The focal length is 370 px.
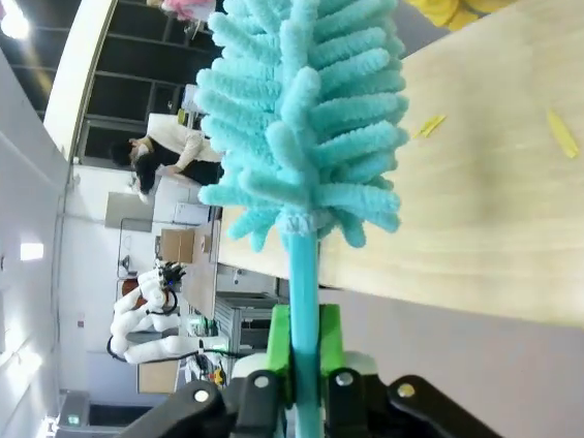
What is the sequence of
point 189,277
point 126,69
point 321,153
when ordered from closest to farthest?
1. point 321,153
2. point 189,277
3. point 126,69

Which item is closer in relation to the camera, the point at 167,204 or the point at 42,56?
the point at 42,56

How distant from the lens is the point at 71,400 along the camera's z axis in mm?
4853

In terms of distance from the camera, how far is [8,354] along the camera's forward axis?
9.052 ft

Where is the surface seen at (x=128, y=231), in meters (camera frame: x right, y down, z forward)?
(-2.624, 0.196, 5.607)

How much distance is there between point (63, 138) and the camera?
15.511 feet

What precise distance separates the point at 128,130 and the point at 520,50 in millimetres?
5978

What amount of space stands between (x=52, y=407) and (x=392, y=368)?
236.13 inches

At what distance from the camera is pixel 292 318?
0.387 ft

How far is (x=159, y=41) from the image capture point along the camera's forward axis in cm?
523.2

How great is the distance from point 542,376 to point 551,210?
0.421 meters

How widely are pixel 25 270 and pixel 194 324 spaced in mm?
2551

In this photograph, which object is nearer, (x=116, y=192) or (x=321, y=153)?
(x=321, y=153)

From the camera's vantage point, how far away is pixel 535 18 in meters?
0.169

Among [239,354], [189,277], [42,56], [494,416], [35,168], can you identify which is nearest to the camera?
[494,416]

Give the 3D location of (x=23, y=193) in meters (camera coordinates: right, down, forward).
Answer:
(-2.801, -0.281, 3.179)

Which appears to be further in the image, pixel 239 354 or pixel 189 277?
pixel 189 277

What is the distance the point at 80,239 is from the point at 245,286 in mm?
3668

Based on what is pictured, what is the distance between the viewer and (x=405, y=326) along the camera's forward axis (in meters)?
0.712

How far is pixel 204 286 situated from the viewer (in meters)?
2.300

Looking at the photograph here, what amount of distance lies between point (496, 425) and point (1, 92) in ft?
10.892

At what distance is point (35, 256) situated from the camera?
12.729ft

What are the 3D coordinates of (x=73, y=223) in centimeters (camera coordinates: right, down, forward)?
(-346.6, 5.5, 523.8)
